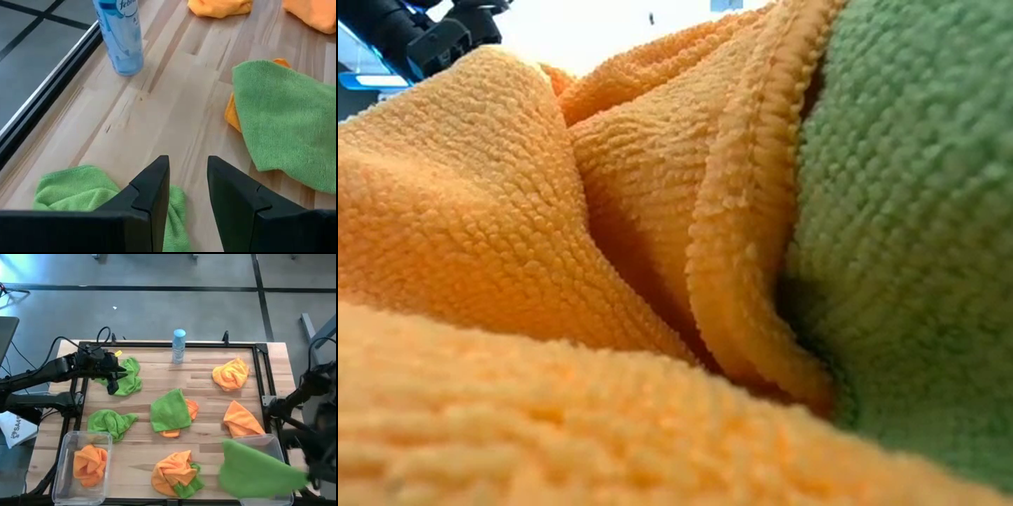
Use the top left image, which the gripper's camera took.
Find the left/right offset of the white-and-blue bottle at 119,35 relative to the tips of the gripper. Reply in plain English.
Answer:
In the left-right direction, the white-and-blue bottle at 119,35 is displaced from the claw by 83 mm to the left.
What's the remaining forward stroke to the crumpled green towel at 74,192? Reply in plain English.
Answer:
Measured along the approach axis, the fingertips are short of the crumpled green towel at 74,192 by 144 mm.
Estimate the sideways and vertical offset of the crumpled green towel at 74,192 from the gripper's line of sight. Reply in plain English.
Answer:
To face the crumpled green towel at 74,192 head-on, the hand should translate 132 mm to the left and 119 mm down.
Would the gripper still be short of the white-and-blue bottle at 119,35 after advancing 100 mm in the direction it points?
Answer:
Yes.
